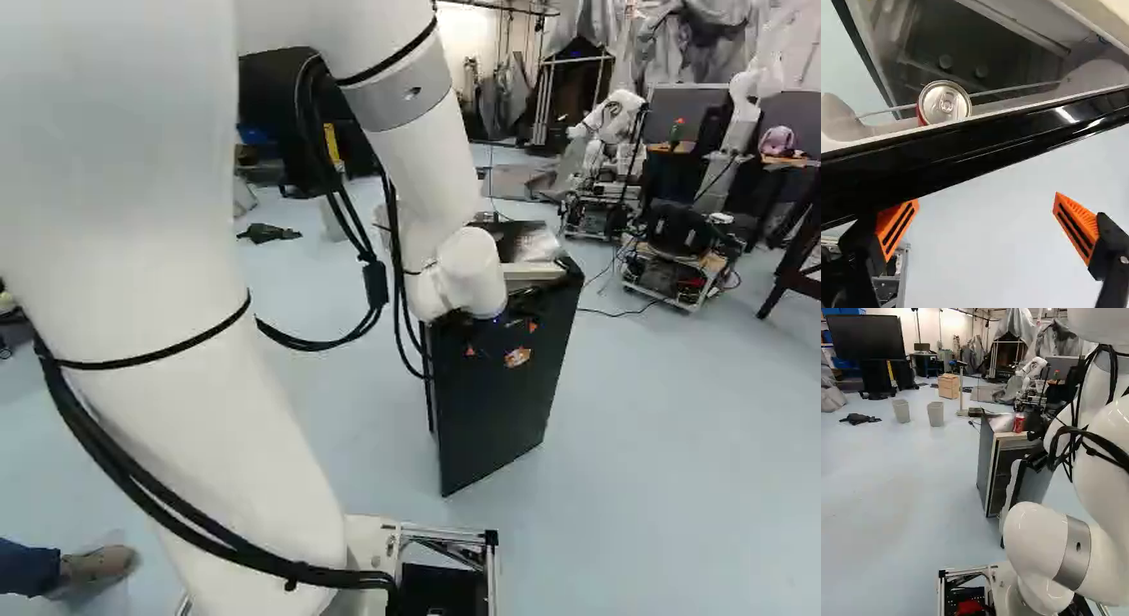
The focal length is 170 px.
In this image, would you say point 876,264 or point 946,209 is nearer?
point 876,264

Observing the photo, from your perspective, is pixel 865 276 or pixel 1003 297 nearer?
pixel 865 276

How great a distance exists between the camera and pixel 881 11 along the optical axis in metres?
0.30

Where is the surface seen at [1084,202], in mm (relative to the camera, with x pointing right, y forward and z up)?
(775, 1149, -343)

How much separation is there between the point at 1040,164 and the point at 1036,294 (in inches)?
31.26

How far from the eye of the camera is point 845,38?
0.78 m

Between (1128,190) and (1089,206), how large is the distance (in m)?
0.47

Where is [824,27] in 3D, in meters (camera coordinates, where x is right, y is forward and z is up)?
(-0.636, 0.757, 0.537)

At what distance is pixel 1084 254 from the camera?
0.389 ft

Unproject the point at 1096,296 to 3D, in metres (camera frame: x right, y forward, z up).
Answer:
(0.874, 1.121, -1.032)

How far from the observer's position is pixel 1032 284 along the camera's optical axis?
3.211 ft

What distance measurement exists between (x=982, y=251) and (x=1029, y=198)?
15.80 inches

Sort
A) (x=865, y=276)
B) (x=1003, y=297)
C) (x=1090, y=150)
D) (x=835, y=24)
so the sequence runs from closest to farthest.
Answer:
(x=865, y=276), (x=835, y=24), (x=1003, y=297), (x=1090, y=150)

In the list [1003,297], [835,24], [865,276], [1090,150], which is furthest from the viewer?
[1090,150]

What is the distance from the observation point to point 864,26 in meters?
0.27

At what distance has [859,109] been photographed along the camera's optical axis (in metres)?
0.77

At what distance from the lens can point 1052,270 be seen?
1.03 metres

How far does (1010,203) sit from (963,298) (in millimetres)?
539

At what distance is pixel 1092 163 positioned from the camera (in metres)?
1.20

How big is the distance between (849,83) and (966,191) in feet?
2.33

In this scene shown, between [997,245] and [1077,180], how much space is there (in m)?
0.71

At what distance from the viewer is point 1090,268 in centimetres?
11.1

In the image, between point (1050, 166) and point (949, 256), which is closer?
point (949, 256)
